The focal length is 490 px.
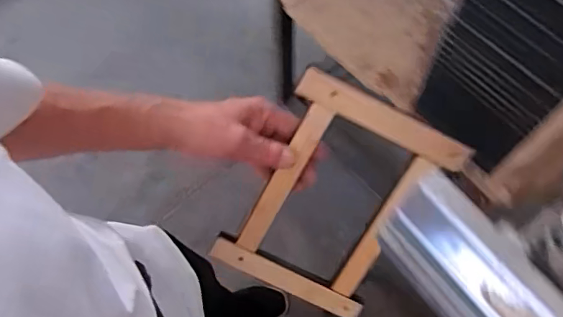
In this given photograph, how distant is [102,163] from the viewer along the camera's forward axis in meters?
1.67

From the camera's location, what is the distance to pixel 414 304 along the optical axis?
55.98 inches

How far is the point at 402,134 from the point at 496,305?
24.6 centimetres

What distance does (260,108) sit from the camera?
484mm

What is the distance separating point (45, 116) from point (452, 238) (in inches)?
15.42

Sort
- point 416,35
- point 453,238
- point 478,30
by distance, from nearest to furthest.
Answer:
point 453,238 < point 478,30 < point 416,35

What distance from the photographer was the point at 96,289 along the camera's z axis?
13.11 inches

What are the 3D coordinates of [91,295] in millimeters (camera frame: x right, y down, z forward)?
(-127, 91, 324)

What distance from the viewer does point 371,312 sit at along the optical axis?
1.47 metres

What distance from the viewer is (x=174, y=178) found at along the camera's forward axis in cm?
169.0

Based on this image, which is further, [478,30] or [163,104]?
[478,30]

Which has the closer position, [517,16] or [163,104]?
[163,104]

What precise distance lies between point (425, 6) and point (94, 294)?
0.95 meters

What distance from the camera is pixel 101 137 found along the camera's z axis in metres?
0.49

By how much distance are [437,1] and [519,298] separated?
0.93 meters

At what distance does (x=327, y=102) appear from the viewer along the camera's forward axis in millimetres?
476

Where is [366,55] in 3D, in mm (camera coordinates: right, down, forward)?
(173, -211, 1008)

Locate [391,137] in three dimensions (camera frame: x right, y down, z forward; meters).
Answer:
(0.107, -0.021, 0.481)

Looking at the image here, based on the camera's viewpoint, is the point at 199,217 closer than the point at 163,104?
No

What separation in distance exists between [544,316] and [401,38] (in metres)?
0.84

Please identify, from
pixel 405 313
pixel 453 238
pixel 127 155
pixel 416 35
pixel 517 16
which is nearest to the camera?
pixel 453 238

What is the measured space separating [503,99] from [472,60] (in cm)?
7.2

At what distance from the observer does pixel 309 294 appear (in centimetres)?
55.4
